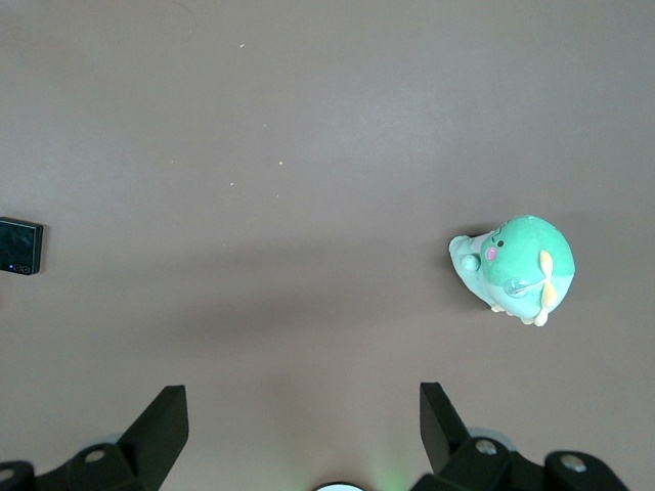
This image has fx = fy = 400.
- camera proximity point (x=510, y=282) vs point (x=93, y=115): point (x=510, y=282)
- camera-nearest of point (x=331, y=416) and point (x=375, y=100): point (x=375, y=100)
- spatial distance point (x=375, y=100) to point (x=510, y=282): 32.3 cm
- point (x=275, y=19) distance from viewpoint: 57.2 cm
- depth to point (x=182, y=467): 70.1 cm
